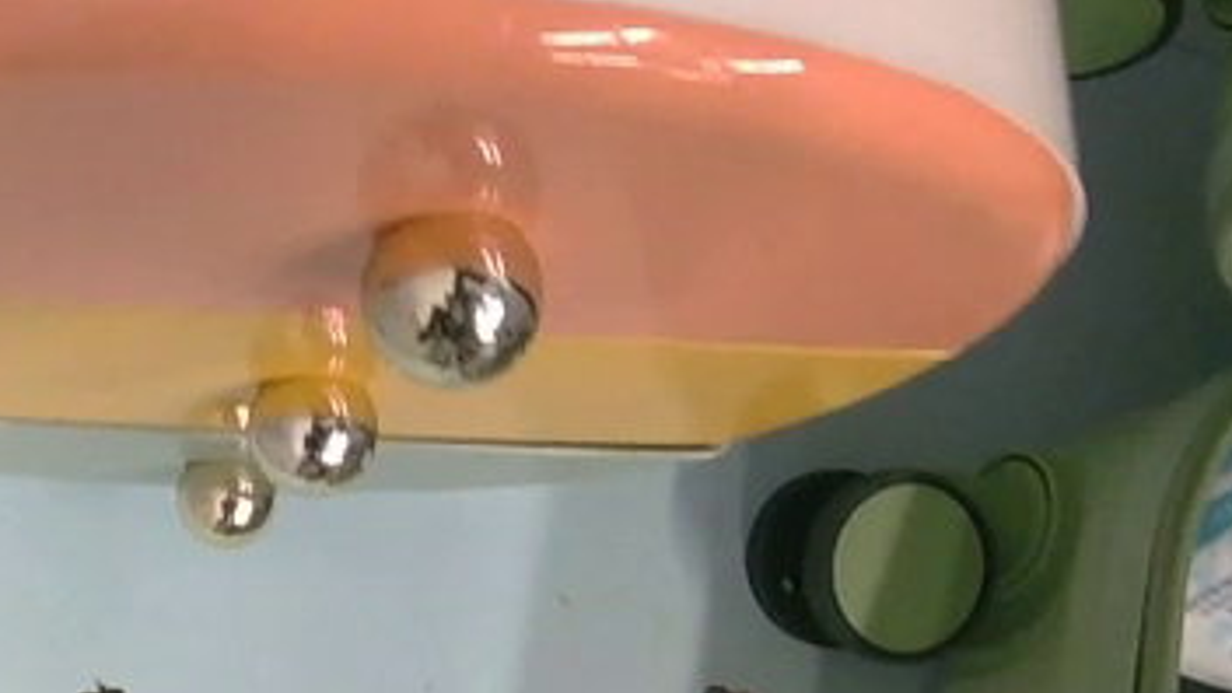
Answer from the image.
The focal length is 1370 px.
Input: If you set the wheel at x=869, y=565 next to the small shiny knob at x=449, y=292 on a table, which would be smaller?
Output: the small shiny knob
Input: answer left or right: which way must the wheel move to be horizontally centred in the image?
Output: left
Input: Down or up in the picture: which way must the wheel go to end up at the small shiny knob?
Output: up
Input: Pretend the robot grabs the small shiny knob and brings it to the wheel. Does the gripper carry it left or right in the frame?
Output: right
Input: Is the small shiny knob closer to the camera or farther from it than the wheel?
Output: closer
